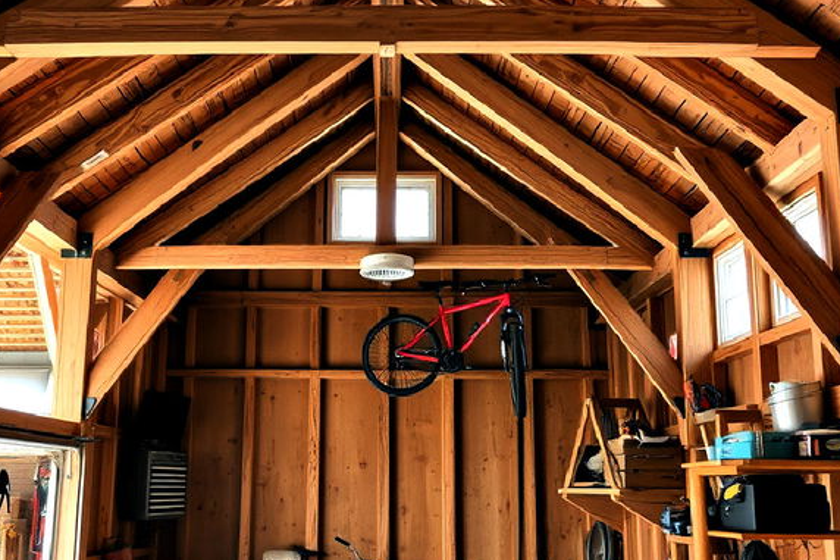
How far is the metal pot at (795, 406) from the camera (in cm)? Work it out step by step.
Edges: (767, 406), (824, 406)
Actual size ≈ 30.0 cm
Size in the image = 824 - 767 = 57 px
Focal length ≈ 1050 px
Distance from the camera = focal length * actual size / size in the image = 1050 * 30.0 / 57 = 552.6 cm
